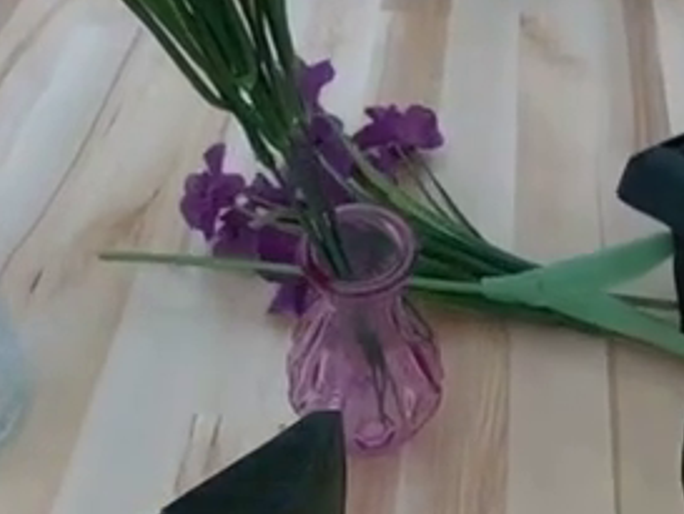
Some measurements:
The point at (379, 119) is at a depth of 17 in.
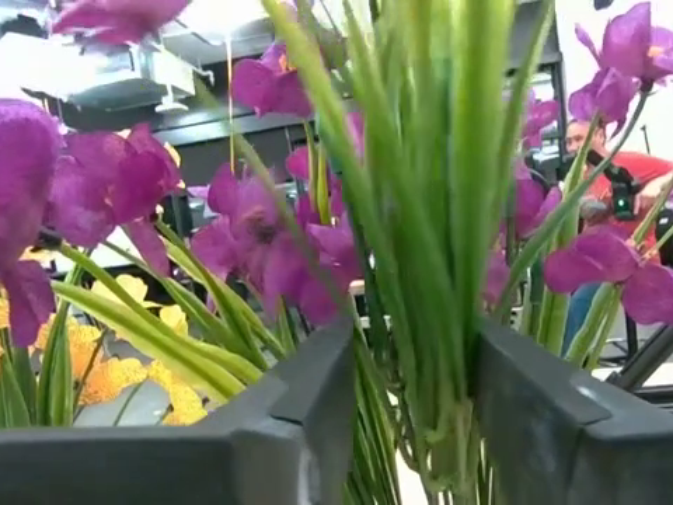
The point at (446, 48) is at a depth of 3 in.
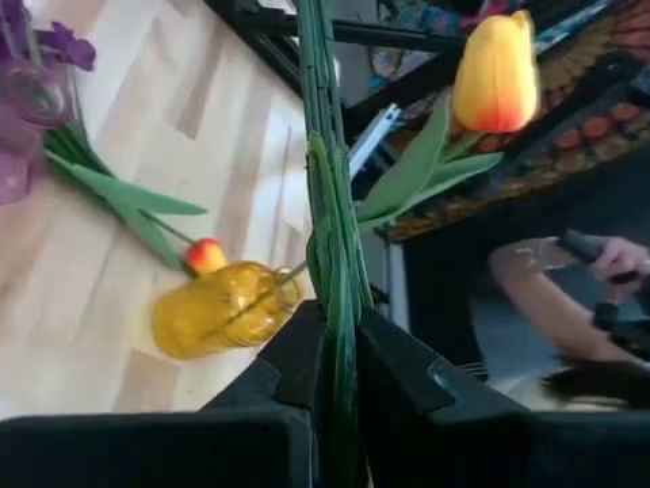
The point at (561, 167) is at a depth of 86 in.
